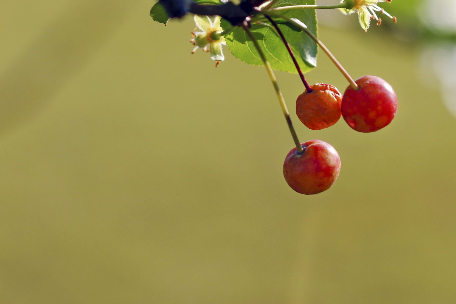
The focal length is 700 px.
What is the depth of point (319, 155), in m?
0.148
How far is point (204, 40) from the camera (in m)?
0.151
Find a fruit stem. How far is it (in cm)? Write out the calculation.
Pixel: (276, 91)
Edges: (245, 27), (303, 152)
Span in pixels = sqrt((303 - 245)^2 + (152 - 27)^2) = 138 px
Real span: about 3.0 cm
Depth = focal length * real span / span in pixels = 700 * 3.0 / 138 = 15.2 cm
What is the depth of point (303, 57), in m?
0.156
